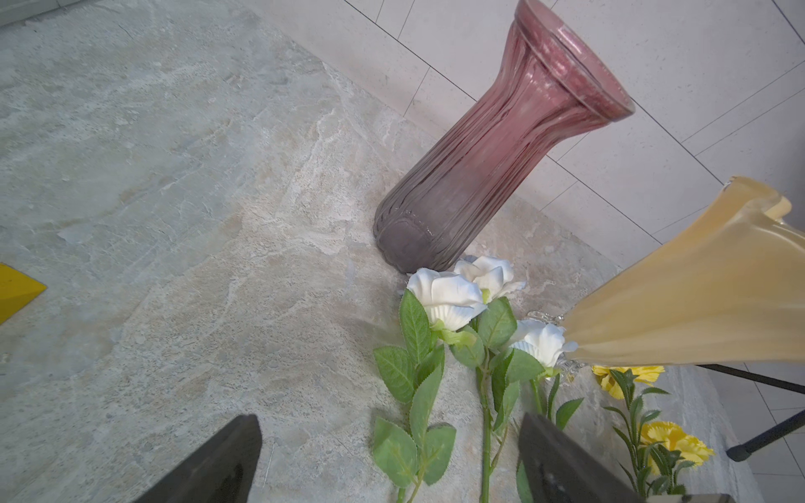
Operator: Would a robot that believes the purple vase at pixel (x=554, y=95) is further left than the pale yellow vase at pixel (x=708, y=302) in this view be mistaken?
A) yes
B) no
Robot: B
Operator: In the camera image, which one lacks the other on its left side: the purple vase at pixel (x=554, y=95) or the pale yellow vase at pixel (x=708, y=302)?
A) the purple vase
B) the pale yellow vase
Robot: A
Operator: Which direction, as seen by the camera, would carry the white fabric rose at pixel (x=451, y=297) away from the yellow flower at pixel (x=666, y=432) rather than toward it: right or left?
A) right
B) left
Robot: B
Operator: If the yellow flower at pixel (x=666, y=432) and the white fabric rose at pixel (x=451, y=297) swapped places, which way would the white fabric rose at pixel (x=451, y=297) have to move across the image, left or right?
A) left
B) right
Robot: B
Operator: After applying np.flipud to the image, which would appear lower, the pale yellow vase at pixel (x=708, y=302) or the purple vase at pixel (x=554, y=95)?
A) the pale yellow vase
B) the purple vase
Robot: B
